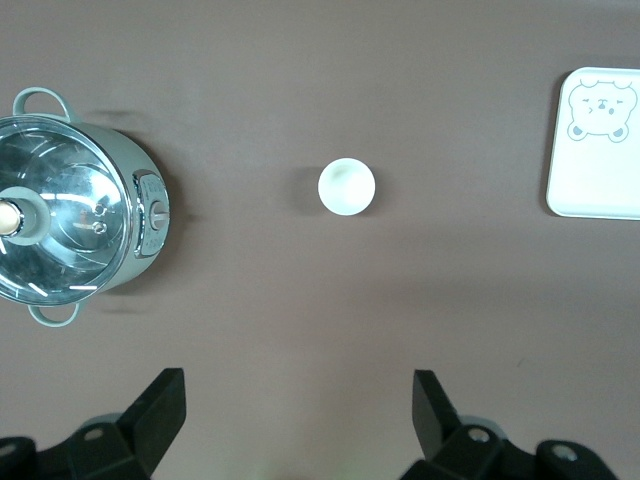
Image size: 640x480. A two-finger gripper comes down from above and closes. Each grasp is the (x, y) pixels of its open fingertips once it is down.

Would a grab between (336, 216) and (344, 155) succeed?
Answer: Yes

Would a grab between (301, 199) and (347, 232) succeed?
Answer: No

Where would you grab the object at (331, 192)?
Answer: [[340, 218], [350, 155]]

